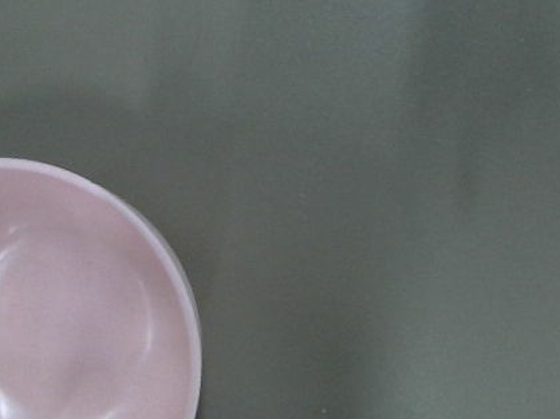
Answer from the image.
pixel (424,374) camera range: 25.3 cm
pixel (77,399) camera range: 25.9 cm
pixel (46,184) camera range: 22.7 cm
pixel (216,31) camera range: 25.2 cm
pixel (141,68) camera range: 25.7 cm
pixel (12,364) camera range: 25.9 cm
